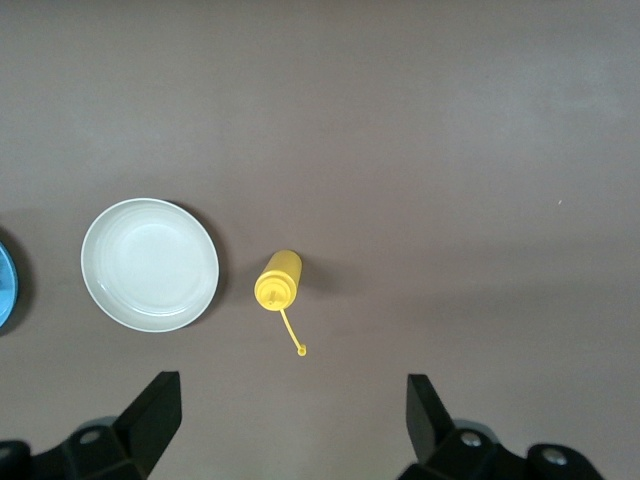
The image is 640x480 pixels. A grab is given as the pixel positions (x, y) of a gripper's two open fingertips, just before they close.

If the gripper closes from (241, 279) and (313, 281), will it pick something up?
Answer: Yes

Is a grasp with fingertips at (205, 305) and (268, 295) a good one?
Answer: No

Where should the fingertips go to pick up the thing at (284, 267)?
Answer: [[250, 274], [304, 296]]

